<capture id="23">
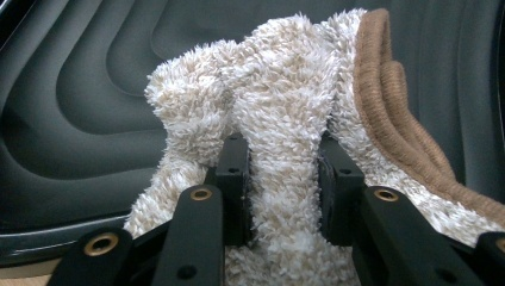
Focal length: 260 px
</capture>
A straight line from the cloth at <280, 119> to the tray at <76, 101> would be 4.3 inches long.
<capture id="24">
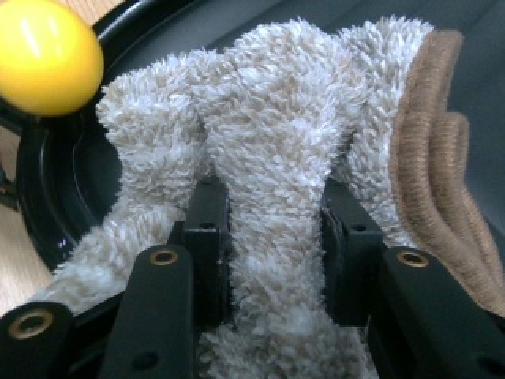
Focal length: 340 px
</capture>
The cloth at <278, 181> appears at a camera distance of 3.7 inches.
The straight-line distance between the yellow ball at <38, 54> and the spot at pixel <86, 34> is 0.6 inches.
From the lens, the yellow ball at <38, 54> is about 3.4 inches away.
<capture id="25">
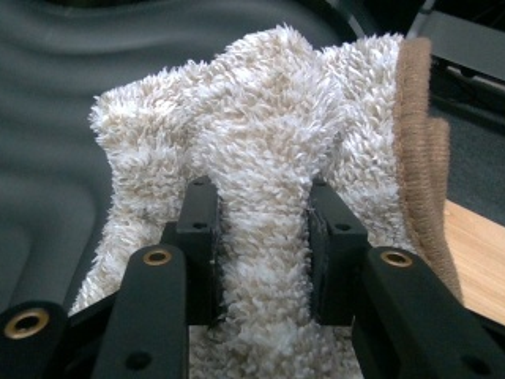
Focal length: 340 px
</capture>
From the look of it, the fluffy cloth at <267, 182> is 3.8 inches from the camera.
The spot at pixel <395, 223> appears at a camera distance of 4.2 inches.
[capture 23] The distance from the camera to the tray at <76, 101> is 5.3 inches.
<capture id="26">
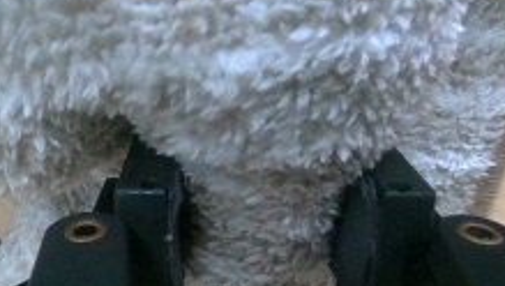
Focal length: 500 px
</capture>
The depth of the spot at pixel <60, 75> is 3.2 inches.
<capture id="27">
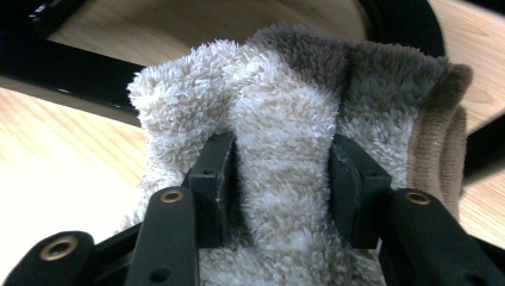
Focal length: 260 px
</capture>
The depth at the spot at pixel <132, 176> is 4.5 inches.
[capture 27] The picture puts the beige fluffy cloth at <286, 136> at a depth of 3.7 inches.
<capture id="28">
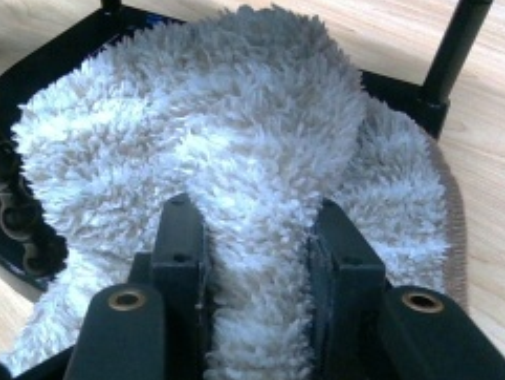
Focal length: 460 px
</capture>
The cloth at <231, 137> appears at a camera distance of 4.3 inches.
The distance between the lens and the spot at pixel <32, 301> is 7.5 inches.
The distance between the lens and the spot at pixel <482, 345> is 2.6 inches.
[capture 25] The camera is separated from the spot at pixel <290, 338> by 3.4 inches.
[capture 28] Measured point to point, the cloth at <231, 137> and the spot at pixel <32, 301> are 5.4 inches apart.
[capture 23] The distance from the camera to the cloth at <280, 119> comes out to 4.0 inches.
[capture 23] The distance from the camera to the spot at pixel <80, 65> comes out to 5.5 inches.
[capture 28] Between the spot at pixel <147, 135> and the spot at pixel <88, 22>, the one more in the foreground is the spot at pixel <147, 135>.
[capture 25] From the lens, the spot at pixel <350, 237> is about 3.1 inches away.
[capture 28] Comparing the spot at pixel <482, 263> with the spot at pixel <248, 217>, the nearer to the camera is the spot at pixel <248, 217>.
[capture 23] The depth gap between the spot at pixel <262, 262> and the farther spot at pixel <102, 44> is 2.1 inches.
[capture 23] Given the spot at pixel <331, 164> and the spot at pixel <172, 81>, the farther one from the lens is the spot at pixel <172, 81>.
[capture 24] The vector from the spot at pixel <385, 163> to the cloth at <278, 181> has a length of 1.4 inches.
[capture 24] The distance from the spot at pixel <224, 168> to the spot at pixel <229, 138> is 0.4 inches.
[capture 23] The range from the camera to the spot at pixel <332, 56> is 4.4 inches.
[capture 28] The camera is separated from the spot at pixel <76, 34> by 12.6 inches.
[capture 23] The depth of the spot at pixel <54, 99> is 5.3 inches.
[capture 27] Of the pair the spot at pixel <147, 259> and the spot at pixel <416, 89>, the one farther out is the spot at pixel <416, 89>.
